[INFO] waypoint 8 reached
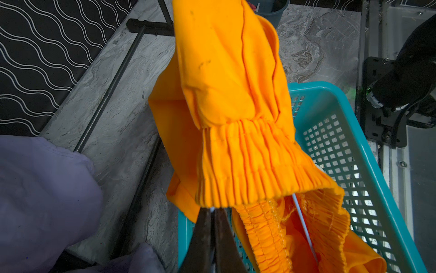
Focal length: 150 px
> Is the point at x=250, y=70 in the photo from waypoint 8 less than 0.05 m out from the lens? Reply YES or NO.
NO.
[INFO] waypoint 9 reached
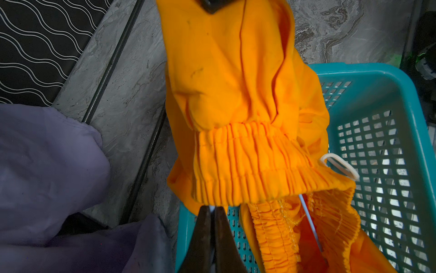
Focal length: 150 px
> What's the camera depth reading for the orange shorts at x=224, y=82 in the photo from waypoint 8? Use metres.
Roughly 0.093 m.
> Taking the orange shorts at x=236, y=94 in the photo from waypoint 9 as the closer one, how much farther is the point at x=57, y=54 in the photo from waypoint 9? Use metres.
Roughly 0.304 m.
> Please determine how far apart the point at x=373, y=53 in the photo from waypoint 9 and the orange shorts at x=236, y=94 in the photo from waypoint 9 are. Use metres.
Roughly 0.365 m.
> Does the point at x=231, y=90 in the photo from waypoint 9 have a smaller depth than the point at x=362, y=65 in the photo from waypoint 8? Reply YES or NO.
YES.
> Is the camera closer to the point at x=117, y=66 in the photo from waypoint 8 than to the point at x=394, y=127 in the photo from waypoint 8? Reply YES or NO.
NO.
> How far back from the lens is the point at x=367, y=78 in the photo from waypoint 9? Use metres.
Roughly 0.184 m.
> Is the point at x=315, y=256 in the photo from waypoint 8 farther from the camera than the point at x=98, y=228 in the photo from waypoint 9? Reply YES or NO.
NO.
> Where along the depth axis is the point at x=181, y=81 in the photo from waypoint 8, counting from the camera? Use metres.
Roughly 0.095 m.
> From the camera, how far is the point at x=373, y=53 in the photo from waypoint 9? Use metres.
Roughly 0.287 m.
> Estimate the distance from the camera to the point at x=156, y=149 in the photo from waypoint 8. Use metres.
Roughly 0.341 m.
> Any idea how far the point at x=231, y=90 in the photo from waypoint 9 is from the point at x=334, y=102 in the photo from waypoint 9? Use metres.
Roughly 0.224 m.
